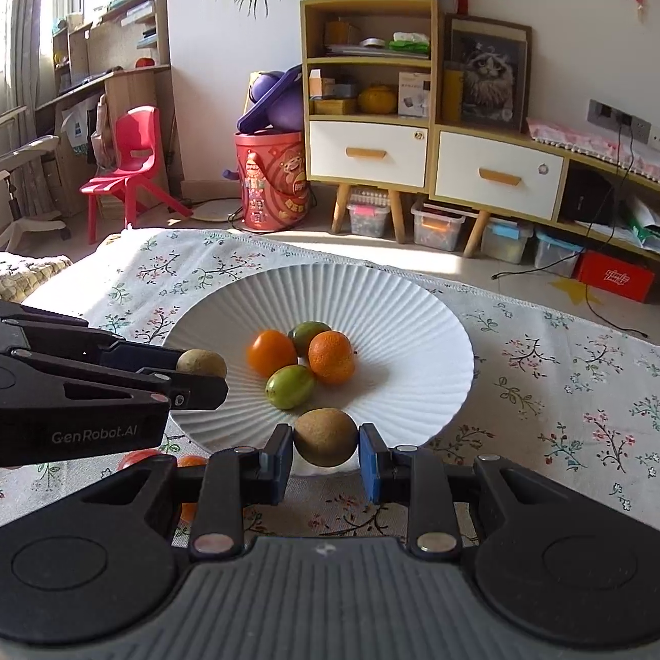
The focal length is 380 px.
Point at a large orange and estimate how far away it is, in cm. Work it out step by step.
Location: (331, 360)
Opposite edges: (327, 331), (335, 384)
Size in the image = sqrt((335 - 327)^2 + (384 - 331)^2) = 54 px
Actual size ≈ 3.6 cm
Depth = focal length * actual size / size in the image = 380 * 3.6 / 54 = 25.3 cm
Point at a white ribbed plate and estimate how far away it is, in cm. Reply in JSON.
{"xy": [413, 376], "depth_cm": 24.4}
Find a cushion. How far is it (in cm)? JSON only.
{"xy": [4, 275], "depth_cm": 36.2}
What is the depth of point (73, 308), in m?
0.351
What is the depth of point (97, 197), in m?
1.377
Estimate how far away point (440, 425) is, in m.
0.188
